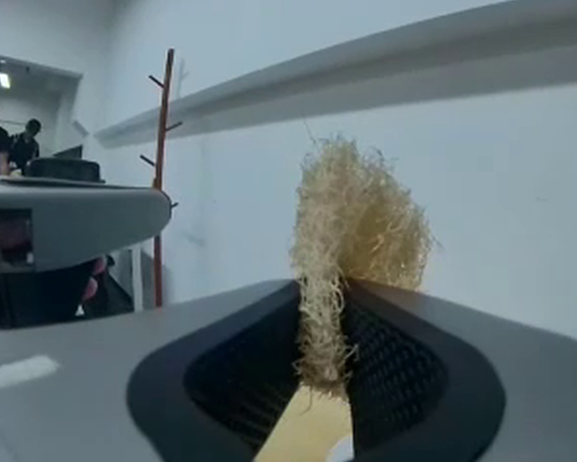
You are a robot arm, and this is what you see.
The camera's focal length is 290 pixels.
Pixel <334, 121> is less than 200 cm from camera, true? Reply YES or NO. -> YES
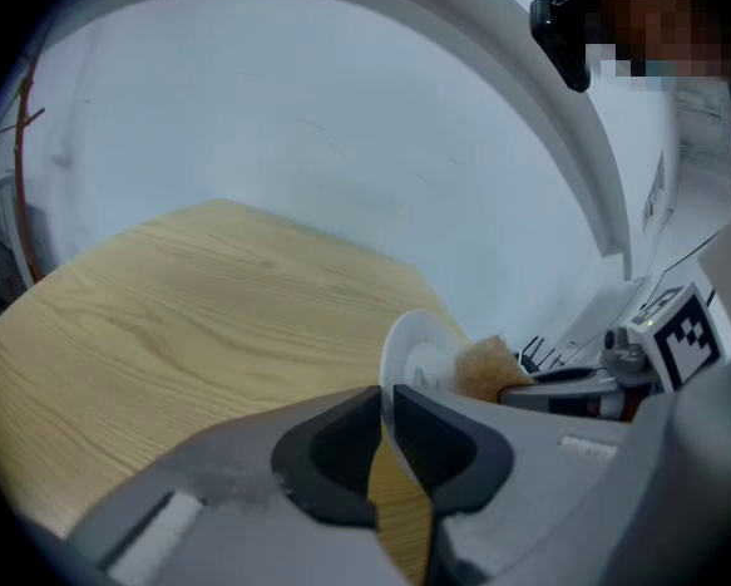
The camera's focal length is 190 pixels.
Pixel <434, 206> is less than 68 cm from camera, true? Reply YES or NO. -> YES
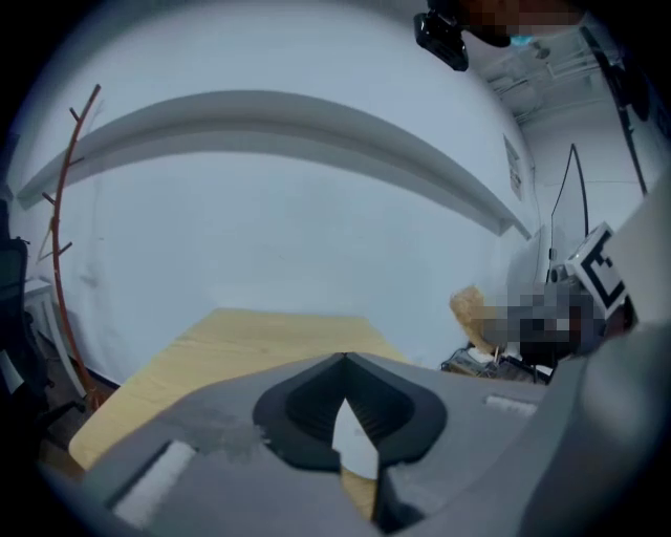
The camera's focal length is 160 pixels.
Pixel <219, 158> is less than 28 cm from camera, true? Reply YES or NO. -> NO
